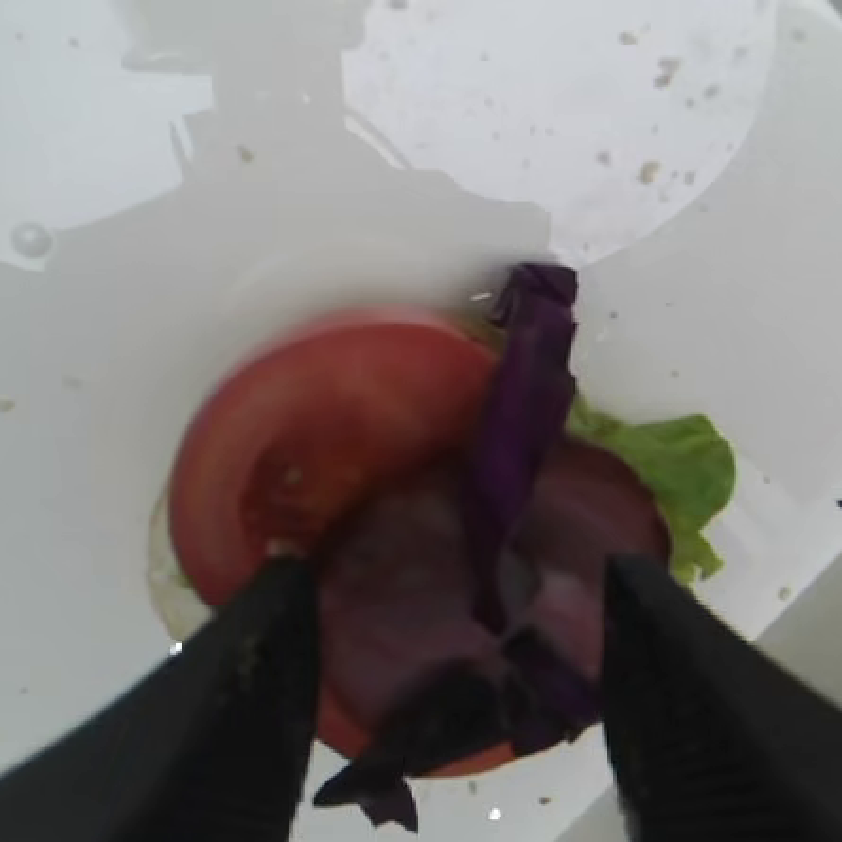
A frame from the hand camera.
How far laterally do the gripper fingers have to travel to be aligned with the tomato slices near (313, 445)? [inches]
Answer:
left 0.9 in
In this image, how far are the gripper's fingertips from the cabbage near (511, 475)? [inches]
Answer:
about 1.0 in
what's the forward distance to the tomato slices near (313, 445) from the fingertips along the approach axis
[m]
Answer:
about 0.028 m
